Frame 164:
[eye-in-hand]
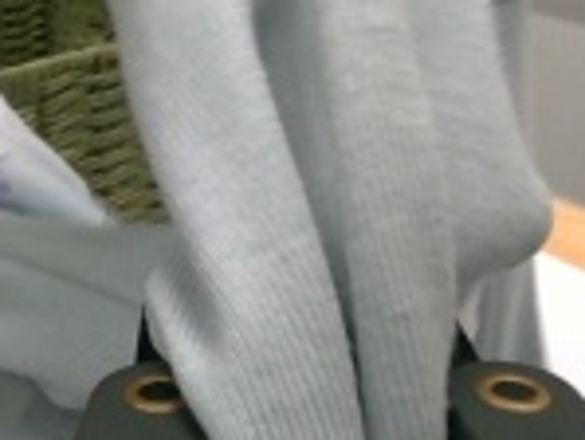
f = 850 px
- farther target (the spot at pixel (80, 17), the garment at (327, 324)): The spot at pixel (80, 17)
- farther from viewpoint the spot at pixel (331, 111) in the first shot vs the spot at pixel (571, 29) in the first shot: The spot at pixel (571, 29) in the first shot
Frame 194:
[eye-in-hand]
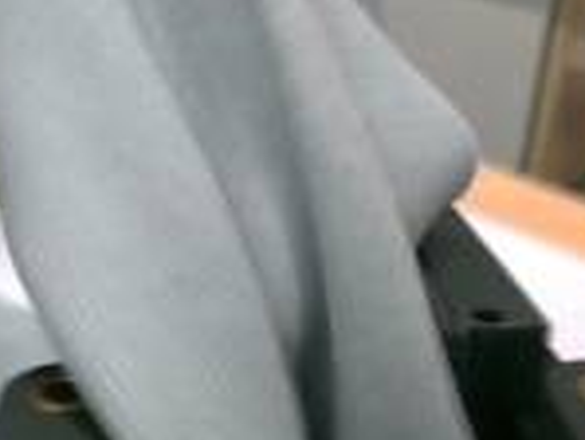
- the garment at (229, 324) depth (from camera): 3 inches
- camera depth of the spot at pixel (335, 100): 3 inches
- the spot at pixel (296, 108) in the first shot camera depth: 3 inches
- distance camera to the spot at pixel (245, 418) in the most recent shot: 3 inches
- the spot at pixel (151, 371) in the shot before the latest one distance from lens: 3 inches
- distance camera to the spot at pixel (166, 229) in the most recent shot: 3 inches
